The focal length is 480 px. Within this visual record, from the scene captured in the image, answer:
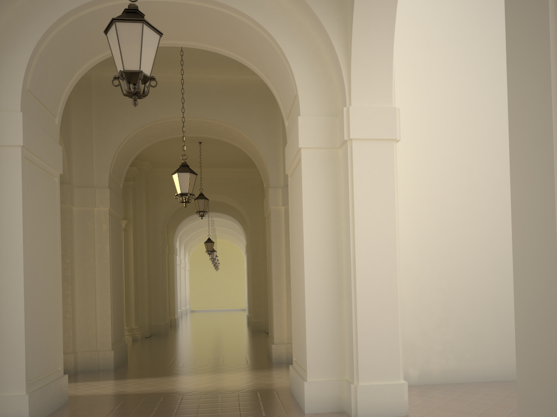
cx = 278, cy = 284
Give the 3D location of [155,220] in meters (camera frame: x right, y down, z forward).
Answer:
(-4.88, -2.56, 18.96)

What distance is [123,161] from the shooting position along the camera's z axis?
37.2ft

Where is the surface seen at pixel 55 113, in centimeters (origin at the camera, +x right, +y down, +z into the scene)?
(-338, -260, 722)

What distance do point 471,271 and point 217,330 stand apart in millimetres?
13532

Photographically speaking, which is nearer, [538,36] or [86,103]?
[538,36]

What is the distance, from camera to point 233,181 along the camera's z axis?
19.3 m

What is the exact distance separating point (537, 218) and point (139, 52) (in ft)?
11.1

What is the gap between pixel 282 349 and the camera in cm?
1084

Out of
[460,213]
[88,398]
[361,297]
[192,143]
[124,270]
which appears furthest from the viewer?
[124,270]

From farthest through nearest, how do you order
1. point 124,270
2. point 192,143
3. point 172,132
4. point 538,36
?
point 124,270 → point 192,143 → point 172,132 → point 538,36

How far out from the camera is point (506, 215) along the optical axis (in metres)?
8.23

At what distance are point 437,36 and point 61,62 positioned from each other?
19.9 feet

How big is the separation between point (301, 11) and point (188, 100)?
501 centimetres

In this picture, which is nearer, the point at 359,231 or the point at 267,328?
the point at 359,231

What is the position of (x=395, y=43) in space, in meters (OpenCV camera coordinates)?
(1.99, -4.08, 8.07)

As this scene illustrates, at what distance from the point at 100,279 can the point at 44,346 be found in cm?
399

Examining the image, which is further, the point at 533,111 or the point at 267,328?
the point at 267,328

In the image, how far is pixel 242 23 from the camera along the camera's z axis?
6644 millimetres

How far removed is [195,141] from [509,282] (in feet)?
36.1

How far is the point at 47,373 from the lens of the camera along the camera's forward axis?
6812mm

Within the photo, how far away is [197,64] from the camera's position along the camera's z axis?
1030cm

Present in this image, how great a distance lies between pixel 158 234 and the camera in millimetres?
18973

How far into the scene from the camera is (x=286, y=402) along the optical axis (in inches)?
275
